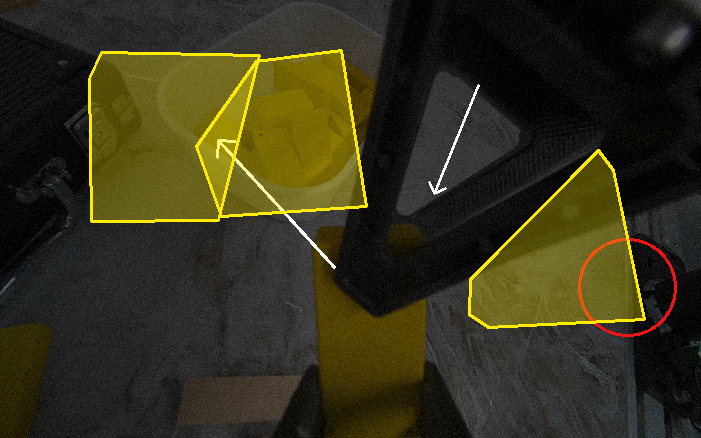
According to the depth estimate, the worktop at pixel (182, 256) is 0.25 m from the camera.
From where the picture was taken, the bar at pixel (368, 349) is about 0.08 m away.
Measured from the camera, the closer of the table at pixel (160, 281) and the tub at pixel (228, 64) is the table.
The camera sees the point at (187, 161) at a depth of 0.29 m.
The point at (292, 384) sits 0.21 m from the camera.
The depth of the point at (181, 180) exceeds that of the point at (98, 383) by 0.08 m.
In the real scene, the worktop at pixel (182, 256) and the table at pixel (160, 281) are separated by 0.02 m, point to point.
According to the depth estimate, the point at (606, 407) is 0.26 m from the camera.
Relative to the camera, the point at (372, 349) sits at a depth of 0.08 m.
